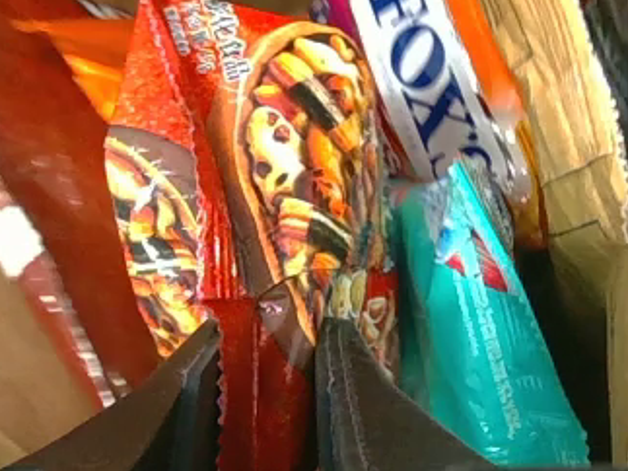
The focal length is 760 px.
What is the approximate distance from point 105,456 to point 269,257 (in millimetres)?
65

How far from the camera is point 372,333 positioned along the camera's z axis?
0.517 feet

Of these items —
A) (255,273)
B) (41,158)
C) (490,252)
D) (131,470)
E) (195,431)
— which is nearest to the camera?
(131,470)

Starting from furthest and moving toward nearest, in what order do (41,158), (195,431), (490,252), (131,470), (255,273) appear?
(41,158) > (490,252) > (255,273) > (195,431) > (131,470)

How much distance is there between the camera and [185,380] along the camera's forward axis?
0.108 m

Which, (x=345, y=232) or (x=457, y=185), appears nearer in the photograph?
(x=345, y=232)

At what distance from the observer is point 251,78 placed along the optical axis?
15.5 centimetres

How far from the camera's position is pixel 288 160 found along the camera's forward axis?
0.489 feet

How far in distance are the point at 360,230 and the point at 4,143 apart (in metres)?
0.119

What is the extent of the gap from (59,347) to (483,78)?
0.141 m

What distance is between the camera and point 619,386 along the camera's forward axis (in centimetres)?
13.5

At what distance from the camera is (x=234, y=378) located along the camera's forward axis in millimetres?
130

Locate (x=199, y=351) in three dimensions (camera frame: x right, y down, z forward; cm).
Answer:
(-1.8, 1.9, 12.2)

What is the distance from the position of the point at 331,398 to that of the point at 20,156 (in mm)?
148

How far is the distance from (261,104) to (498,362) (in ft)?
0.240

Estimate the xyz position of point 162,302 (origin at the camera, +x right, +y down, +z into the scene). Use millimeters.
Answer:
(-29, 13, 148)

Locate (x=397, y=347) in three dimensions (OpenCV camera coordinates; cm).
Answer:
(1.9, 2.6, 17.5)

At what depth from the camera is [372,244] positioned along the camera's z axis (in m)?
0.160

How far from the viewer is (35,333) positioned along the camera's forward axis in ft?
0.932

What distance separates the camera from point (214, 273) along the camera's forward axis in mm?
135

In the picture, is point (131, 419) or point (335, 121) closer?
point (131, 419)

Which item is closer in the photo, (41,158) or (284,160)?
(284,160)

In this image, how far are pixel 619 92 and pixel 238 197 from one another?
73mm
